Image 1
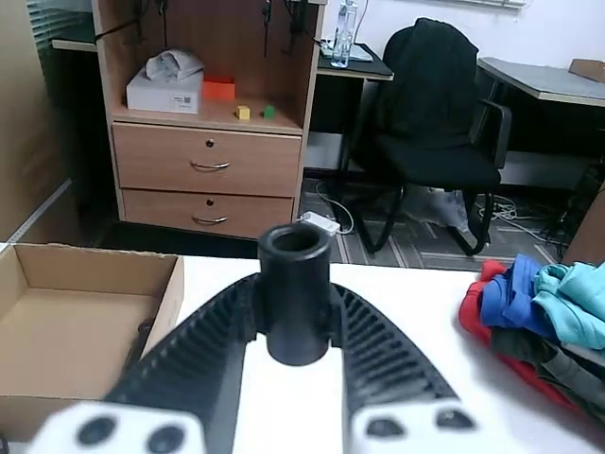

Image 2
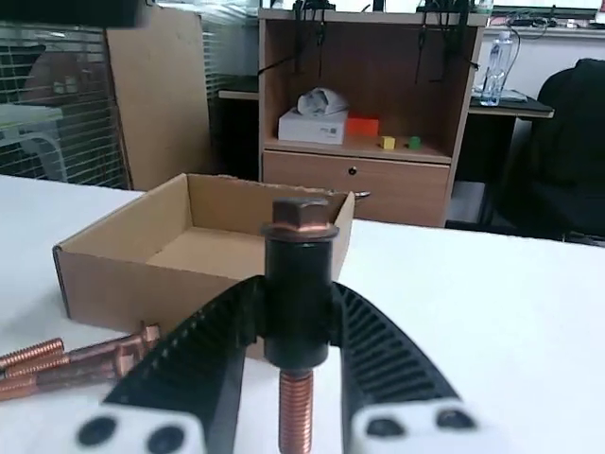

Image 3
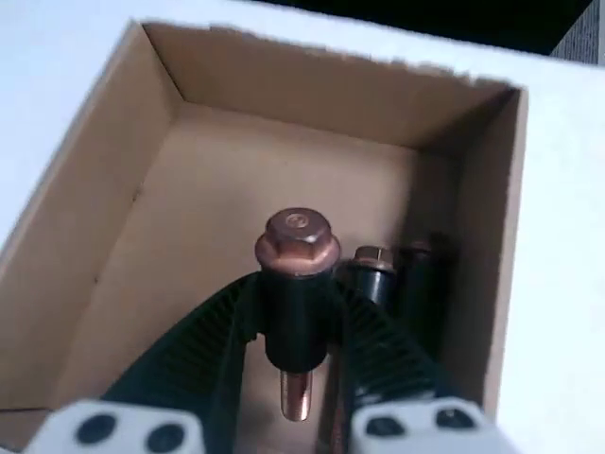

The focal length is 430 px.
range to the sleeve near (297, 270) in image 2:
0.12 meters
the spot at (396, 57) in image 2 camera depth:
1.35 meters
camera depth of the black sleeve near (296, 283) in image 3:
0.11 meters
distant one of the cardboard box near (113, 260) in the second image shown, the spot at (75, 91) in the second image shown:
the spot at (75, 91) in the second image shown
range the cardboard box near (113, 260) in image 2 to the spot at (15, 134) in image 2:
0.95 meters
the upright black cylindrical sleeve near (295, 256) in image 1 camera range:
0.11 meters
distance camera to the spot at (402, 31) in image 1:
1.90 meters
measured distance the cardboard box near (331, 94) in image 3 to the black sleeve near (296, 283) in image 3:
0.11 meters
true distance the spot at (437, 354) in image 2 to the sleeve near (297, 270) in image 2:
0.17 meters
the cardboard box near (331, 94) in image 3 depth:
0.19 meters
